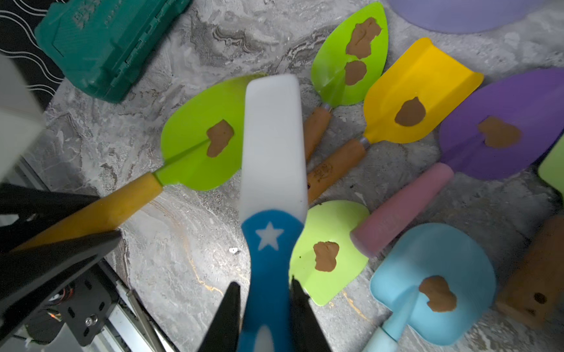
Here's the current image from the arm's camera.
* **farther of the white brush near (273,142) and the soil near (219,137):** The soil
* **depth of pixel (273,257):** 4 inches
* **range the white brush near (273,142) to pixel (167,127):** 4 inches
